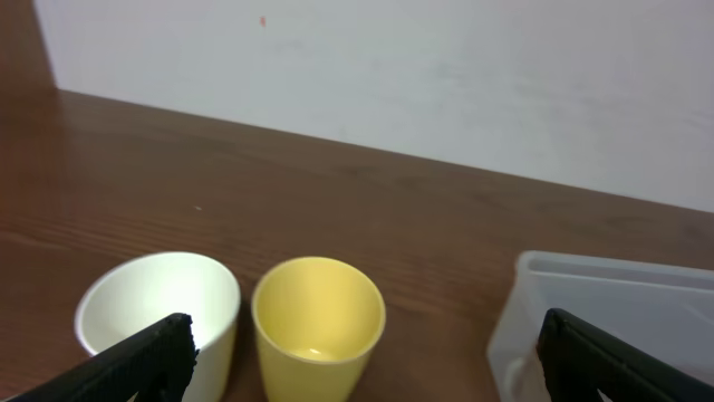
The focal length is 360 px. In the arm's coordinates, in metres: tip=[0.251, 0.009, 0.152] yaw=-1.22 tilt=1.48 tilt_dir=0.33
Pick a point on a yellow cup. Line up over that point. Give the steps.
Yellow cup: pixel (318, 303)
Going straight down, the gripper lands: below the picture
Gap right in the picture ≈ -0.006 m
Gap up in the picture ≈ 0.113 m
Picture right, in the arm's axes = (cos(yaw), sin(yaw)) = (cos(-1.22), sin(-1.22)) = (0.344, -0.939)
Picture up, in the arm's axes = (-sin(yaw), cos(yaw)) = (0.939, 0.344)
Move = gap right × picture right + gap up × picture up = -0.006 × (0.344, -0.939) + 0.113 × (0.939, 0.344) = (0.104, 0.045) m
Target = tip + move = (0.251, 0.009) + (0.104, 0.045) = (0.355, 0.054) m
Distance to move = √(0.104² + 0.045²) = 0.113 m
Lined up before the move (within 0.02 m)? 0.113 ≥ 0.02, so no
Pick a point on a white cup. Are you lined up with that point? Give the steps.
White cup: pixel (164, 284)
Going straight down, the gripper lands: below the picture
Gap right in the picture ≈ -0.103 m
Gap up in the picture ≈ 0.100 m
Picture right, in the arm's axes = (cos(yaw), sin(yaw)) = (cos(-1.22), sin(-1.22)) = (0.344, -0.939)
Picture up, in the arm's axes = (-sin(yaw), cos(yaw)) = (0.939, 0.344)
Move = gap right × picture right + gap up × picture up = -0.103 × (0.344, -0.939) + 0.100 × (0.939, 0.344) = (0.058, 0.131) m
Target = tip + move = (0.251, 0.009) + (0.058, 0.131) = (0.309, 0.140) m
Distance to move = √(0.058² + 0.131²) = 0.143 m
Lined up (within 0.02 m)? 0.143 ≥ 0.02, so no
